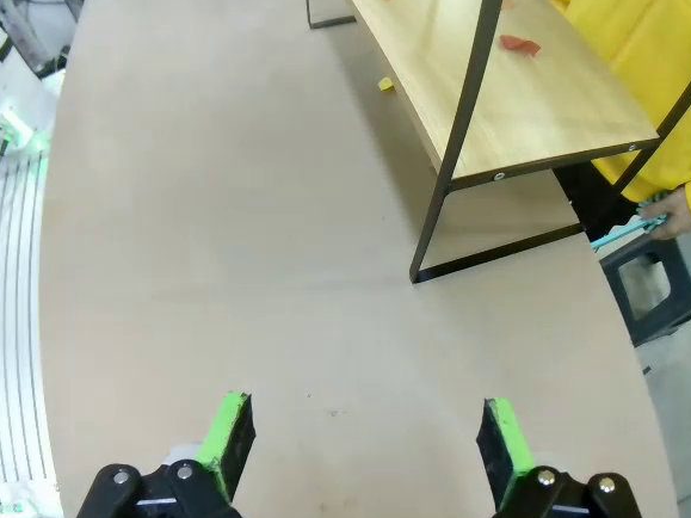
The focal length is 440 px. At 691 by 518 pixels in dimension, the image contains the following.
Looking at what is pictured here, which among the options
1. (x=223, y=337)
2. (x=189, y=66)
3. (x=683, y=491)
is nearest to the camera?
(x=223, y=337)

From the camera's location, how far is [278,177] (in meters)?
0.449

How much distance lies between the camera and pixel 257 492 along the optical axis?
0.325 metres

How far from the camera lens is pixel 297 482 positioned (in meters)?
0.325

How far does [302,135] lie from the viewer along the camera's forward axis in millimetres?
467

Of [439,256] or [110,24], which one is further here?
[110,24]

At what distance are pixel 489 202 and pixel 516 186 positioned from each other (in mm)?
34

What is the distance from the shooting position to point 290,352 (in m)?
0.371

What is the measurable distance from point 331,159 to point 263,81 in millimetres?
165

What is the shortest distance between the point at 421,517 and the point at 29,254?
0.734 m

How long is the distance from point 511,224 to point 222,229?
284 mm

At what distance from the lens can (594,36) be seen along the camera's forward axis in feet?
1.443

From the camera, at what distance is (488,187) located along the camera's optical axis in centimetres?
40.6

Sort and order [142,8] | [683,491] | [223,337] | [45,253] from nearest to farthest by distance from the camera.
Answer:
[223,337] → [45,253] → [142,8] → [683,491]

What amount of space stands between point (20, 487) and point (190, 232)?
0.518 m

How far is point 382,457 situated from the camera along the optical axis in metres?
0.324

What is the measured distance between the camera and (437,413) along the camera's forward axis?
1.088 ft

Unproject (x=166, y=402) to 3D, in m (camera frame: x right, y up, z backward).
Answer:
(-0.167, -0.134, -0.369)

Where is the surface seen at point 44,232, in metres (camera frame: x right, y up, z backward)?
(-0.399, 0.040, -0.484)

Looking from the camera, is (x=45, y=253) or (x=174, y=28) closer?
(x=45, y=253)

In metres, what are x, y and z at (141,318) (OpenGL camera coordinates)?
(-0.208, -0.059, -0.409)

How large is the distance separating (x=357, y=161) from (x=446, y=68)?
0.184 m

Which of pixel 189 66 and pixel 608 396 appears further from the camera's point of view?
pixel 189 66
